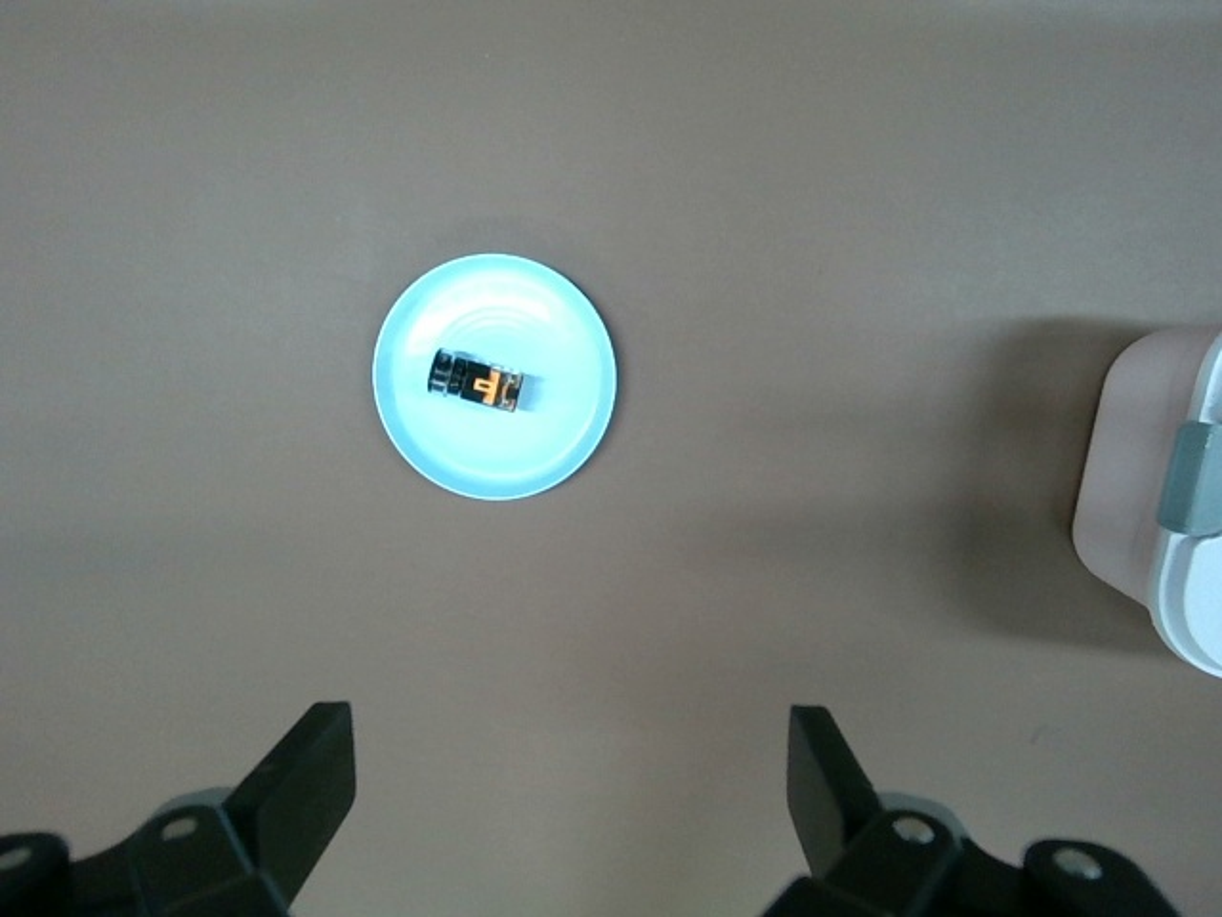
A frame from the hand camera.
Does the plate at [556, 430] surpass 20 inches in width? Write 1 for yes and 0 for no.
0
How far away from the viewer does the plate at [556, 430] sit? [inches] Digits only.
22.7
